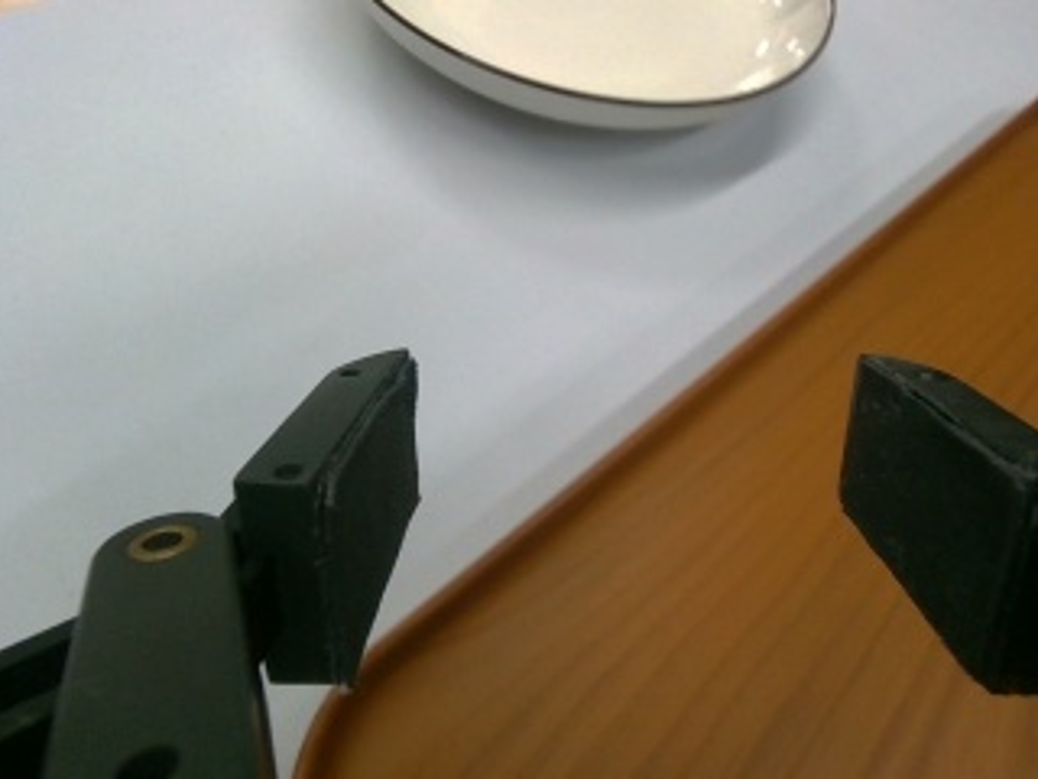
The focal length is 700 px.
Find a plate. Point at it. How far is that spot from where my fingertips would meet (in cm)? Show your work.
Where the fingertips would meet: pixel (625, 430), depth: about 11.2 cm
Plate: pixel (601, 63), depth: about 25.5 cm
Ahead = object depth - fingertip depth = 25.5 - 11.2 = 14.3 cm
Right of the fingertips: about 0.5 cm
Down from the fingertips: about -12.5 cm
Total distance = sqrt(ahead^2 + right^2 + down^2) = sqrt(14.3^2 + 0.5^2 + (-12.5)^2) = 19.0 cm
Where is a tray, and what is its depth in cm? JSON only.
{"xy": [682, 637], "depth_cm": 15.5}
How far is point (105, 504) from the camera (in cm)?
15.1
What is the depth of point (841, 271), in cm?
20.9
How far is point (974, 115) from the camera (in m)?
0.288
